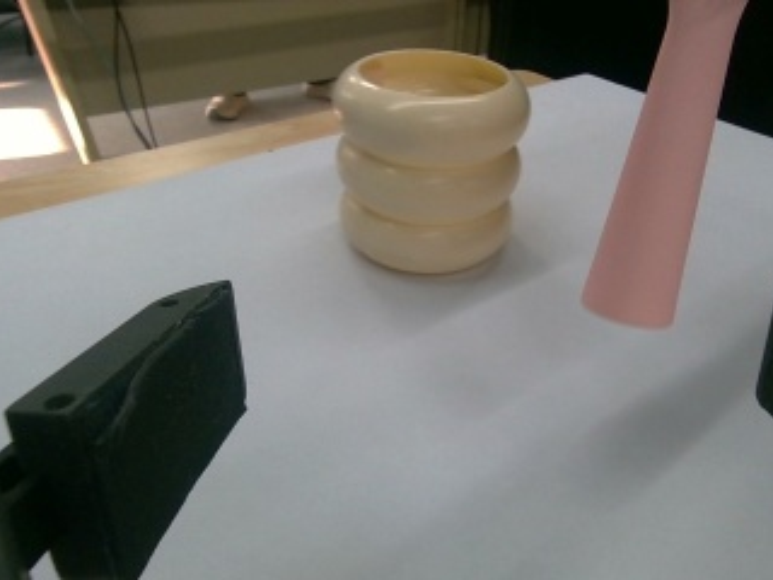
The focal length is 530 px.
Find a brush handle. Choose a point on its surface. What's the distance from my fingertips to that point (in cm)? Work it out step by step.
Where the fingertips would meet: at (491, 299), depth ≈ 11.2 cm
Brush handle: at (641, 245), depth ≈ 16.9 cm
Forward = object depth − fingertip depth = 16.9 − 11.2 = 5.7 cm
Right of the fingertips ≈ 5.4 cm
Down from the fingertips ≈ -1.7 cm
Distance = √(forward² + right² + down²) = √(5.7² + 5.4² + (-1.7)²) = 8.0 cm
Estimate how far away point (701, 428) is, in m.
0.226
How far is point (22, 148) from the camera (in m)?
1.863
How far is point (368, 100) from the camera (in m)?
0.245
